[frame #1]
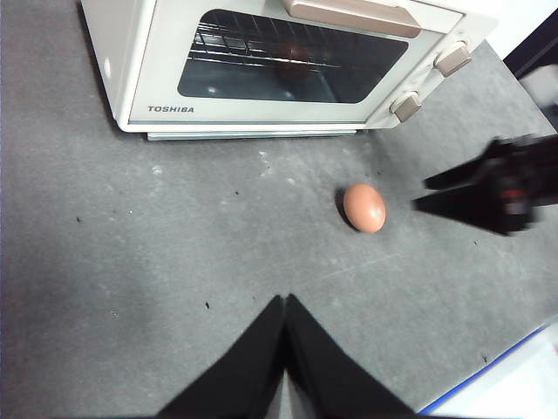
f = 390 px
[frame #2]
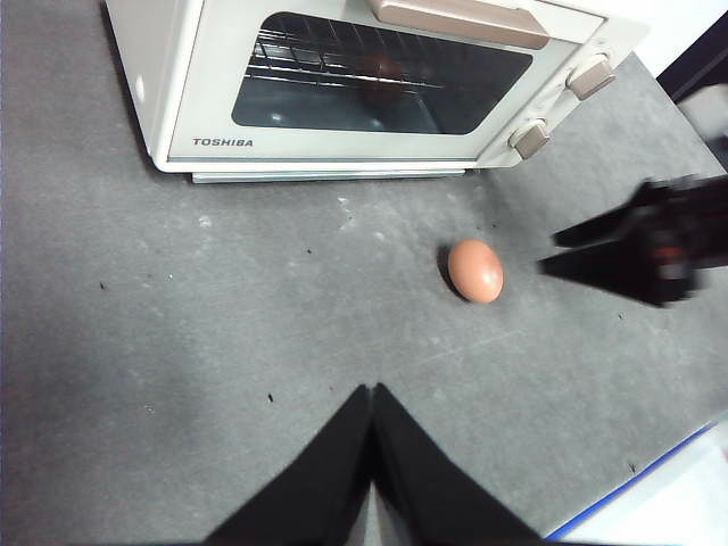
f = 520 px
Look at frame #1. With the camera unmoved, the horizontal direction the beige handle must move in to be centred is left.
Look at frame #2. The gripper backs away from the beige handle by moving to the left.
